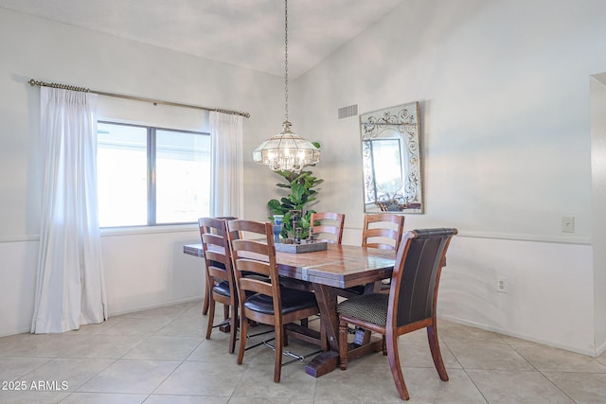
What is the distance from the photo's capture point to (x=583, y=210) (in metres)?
2.82

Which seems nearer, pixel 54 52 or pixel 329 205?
pixel 54 52

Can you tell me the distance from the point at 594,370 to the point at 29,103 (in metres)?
5.07

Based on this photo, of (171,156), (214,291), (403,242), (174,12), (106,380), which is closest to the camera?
(403,242)

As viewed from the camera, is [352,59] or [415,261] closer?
[415,261]

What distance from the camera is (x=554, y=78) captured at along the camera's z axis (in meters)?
2.96

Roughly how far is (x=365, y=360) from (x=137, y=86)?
360 cm

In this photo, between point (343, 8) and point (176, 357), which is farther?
point (343, 8)

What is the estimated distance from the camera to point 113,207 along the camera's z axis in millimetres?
4027

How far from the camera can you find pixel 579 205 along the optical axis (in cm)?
283

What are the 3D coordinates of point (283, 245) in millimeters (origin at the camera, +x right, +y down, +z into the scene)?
(-163, 366, 3107)

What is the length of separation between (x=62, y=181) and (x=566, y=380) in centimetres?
436

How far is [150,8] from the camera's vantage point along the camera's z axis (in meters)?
3.61

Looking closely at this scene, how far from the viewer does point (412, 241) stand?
6.77ft

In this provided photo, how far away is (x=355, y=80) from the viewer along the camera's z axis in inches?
182

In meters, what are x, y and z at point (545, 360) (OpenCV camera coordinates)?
(1.77, 1.16, 2.69)

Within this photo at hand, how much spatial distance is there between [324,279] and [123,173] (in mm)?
2973

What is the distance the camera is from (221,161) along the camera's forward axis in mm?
4586

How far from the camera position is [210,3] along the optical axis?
3.66 metres

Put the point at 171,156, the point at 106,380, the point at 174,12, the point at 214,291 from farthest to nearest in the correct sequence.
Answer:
1. the point at 171,156
2. the point at 174,12
3. the point at 214,291
4. the point at 106,380

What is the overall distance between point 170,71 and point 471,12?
3.24m

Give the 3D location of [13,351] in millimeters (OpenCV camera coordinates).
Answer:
(-2310, 1194, 2953)

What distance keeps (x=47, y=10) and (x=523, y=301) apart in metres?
4.99
